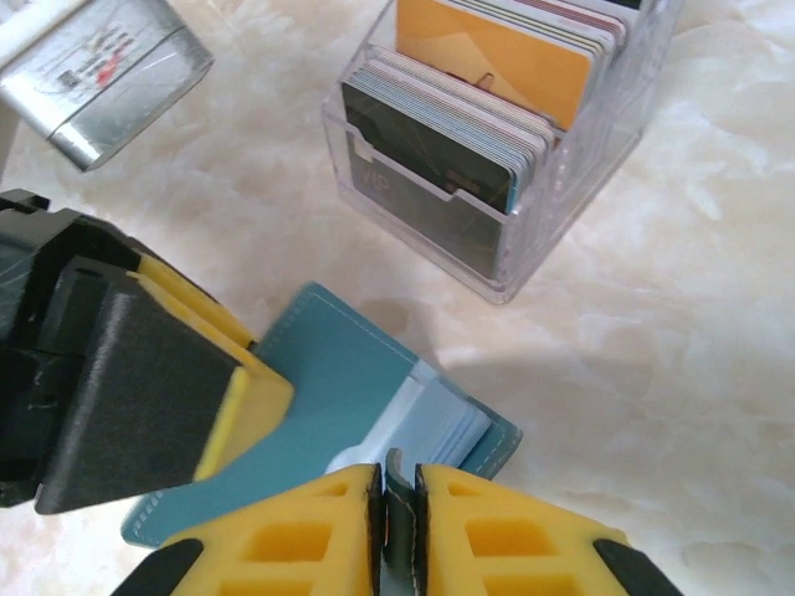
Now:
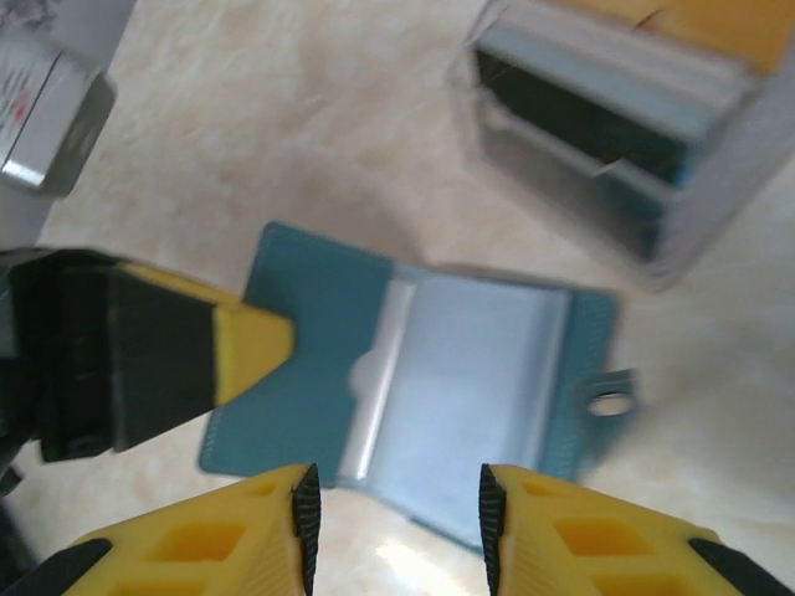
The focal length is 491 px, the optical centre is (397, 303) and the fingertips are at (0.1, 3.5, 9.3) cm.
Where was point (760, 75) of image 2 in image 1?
[563, 128]
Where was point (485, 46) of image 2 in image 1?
[352, 87]
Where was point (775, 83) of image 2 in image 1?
[574, 136]
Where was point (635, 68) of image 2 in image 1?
[471, 116]
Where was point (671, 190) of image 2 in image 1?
[503, 216]
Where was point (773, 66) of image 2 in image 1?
[571, 123]
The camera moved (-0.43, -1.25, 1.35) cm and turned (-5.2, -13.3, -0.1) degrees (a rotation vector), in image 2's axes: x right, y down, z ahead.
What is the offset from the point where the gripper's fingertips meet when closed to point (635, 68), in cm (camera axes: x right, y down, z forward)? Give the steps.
In image 1: (471, 116)
Lens distortion: small, but there's too little parallax to triangulate reliably
Estimated depth ≈ 13.6 cm
Right of the camera = (x − centre x) × depth / focal length = (635 − 397) × 13.6 / 491 = 6.6 cm
Down from the camera = (y − centre y) × depth / focal length = (68 − 303) × 13.6 / 491 = -6.5 cm
Offset = (right, down, depth) − fingertips = (6.6, -6.5, 13.6) − (0.1, 3.5, 9.3) = (6.5, -10.0, 4.3) cm
If I closed now, would that point be between the fingertips? no
